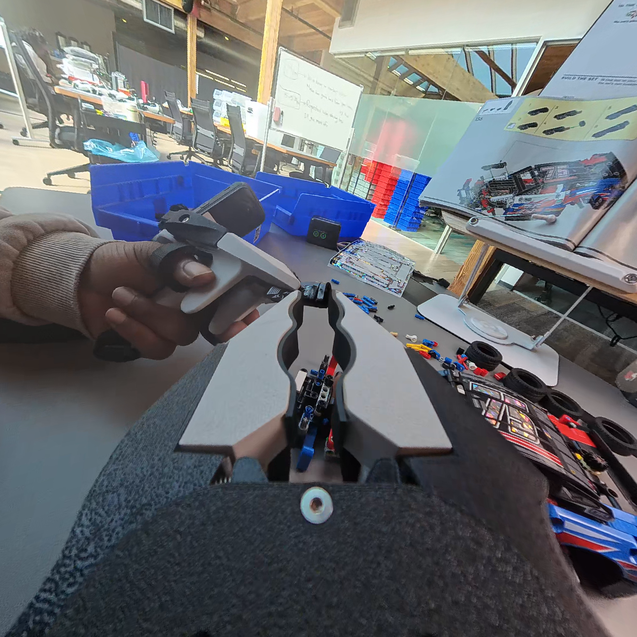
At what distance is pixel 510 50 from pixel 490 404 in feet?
16.887

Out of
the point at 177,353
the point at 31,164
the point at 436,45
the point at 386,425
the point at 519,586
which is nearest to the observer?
the point at 519,586

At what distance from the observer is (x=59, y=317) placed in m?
0.198

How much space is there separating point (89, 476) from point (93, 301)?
4.68 inches

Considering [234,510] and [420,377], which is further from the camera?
[420,377]

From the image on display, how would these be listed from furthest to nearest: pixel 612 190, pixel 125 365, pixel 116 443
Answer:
pixel 612 190 > pixel 125 365 > pixel 116 443

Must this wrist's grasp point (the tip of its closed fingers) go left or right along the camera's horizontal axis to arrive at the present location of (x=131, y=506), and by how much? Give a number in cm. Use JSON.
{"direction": "left", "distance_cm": 3.7}

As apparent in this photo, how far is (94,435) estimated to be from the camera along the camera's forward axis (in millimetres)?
183

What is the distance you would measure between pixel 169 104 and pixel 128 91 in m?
1.081

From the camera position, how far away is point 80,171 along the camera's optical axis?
249.2 cm

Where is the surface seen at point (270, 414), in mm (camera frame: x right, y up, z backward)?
(-13, -25, -70)

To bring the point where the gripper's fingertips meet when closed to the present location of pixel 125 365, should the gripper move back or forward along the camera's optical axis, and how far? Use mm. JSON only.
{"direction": "forward", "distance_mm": 84}

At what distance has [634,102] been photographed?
32.8cm

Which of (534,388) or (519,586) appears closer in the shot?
(519,586)

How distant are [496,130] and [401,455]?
56.2 cm

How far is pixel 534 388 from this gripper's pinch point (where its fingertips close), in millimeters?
332

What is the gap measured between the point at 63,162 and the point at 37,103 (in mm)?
1135

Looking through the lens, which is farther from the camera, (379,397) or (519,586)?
(379,397)

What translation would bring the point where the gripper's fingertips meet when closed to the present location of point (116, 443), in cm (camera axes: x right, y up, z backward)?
(-13.8, -10.0, -3.0)

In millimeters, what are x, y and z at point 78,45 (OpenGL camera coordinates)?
(-4242, 4829, -4723)

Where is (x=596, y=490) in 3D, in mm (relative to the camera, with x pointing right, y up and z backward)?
(182, -113, -175)

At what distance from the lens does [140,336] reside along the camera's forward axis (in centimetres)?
18.9

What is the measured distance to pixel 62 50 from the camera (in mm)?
4485

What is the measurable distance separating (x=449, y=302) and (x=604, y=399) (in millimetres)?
266

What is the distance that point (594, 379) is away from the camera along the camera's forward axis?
1.424ft

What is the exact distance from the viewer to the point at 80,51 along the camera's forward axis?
13.394 ft

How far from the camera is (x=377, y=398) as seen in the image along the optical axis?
7.5cm
